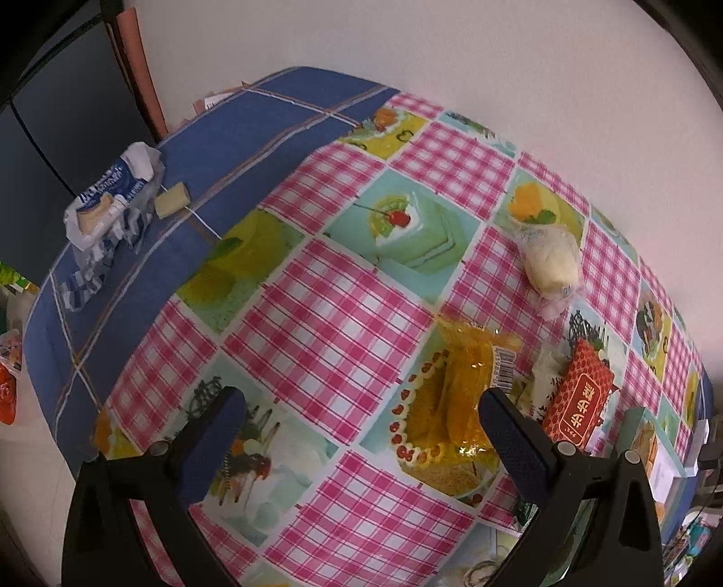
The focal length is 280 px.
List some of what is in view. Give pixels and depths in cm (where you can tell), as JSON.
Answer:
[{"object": "small pale block", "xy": [172, 201], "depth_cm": 22.7}, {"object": "yellow bag", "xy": [457, 406], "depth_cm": 16.1}, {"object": "opened blue-and-white wrapper", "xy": [106, 198]}]

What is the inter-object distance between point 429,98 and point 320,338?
380mm

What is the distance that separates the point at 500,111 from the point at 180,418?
49.0 cm

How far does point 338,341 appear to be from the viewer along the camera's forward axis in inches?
7.94

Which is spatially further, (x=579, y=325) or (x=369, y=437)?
(x=579, y=325)

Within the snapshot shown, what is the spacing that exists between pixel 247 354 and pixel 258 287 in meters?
0.055

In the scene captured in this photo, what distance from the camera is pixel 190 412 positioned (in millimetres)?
174

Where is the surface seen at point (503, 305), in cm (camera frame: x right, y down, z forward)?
(12.5, -0.4, 22.1)

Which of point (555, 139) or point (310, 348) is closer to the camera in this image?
point (310, 348)

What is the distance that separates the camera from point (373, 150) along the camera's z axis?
27.5cm

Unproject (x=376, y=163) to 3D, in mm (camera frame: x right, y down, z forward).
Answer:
(17, -156, 266)

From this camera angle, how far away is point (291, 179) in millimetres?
252

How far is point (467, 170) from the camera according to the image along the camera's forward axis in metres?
0.272

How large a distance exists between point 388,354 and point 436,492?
11.3 cm

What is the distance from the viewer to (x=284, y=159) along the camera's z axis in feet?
0.863

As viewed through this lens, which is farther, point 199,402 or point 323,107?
point 323,107

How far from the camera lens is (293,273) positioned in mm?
217

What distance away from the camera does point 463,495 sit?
166mm
